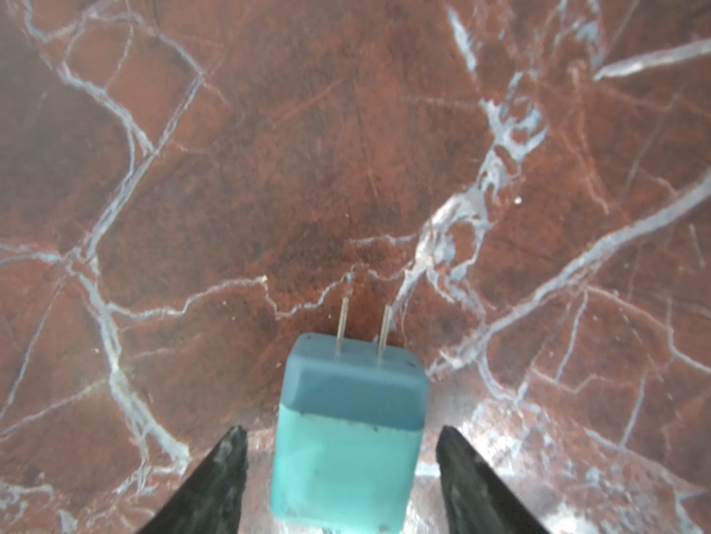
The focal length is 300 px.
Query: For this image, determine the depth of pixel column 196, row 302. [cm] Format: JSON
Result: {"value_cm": 10.6}
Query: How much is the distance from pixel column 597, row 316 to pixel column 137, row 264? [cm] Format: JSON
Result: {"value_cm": 16.5}
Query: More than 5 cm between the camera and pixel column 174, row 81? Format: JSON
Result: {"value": true}
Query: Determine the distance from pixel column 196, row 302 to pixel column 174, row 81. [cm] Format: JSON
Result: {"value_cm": 7.4}
